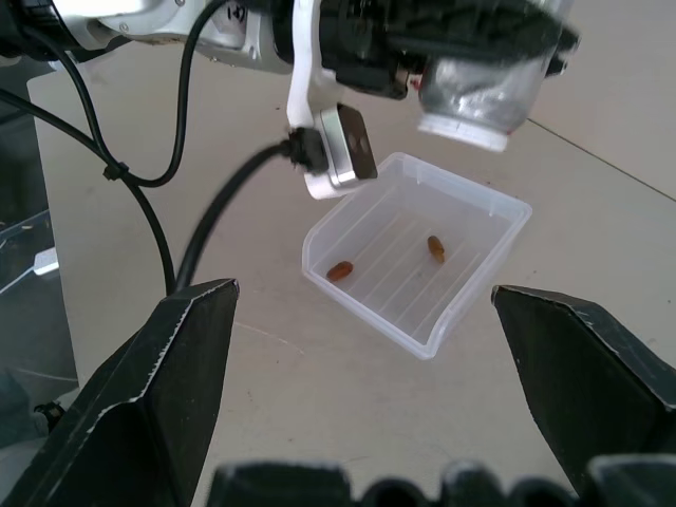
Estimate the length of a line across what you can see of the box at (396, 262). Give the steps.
Actual span ≈ 11.9 cm
Opposite edges: (359, 317), (456, 175)
Span in the image = √((456 − 359)² + (317 − 175)²) = 172 px
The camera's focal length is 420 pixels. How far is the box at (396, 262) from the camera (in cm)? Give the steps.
Depth = focal length × actual span ÷ span in the image = 420 × 11.9 ÷ 172 = 29.1 cm
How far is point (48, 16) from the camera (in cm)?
21.1
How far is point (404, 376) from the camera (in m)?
0.246
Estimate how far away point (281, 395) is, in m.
0.252
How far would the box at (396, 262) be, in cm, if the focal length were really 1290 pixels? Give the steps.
Depth = focal length × actual span ÷ span in the image = 1290 × 11.9 ÷ 172 = 89.2 cm
